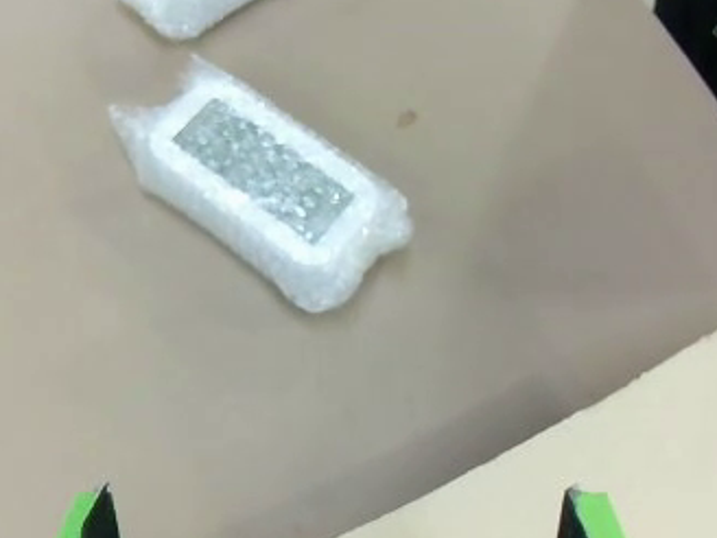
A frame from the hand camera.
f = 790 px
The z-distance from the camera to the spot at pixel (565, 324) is 49.3 centimetres.
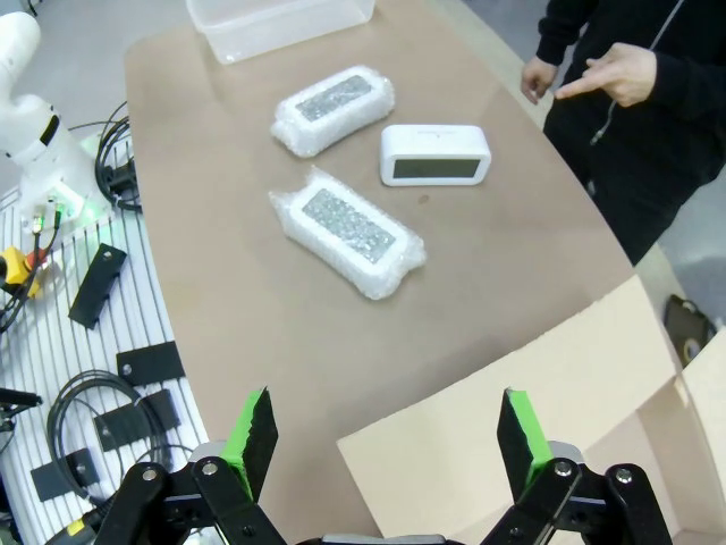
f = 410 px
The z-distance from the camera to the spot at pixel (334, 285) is 48.4 centimetres.
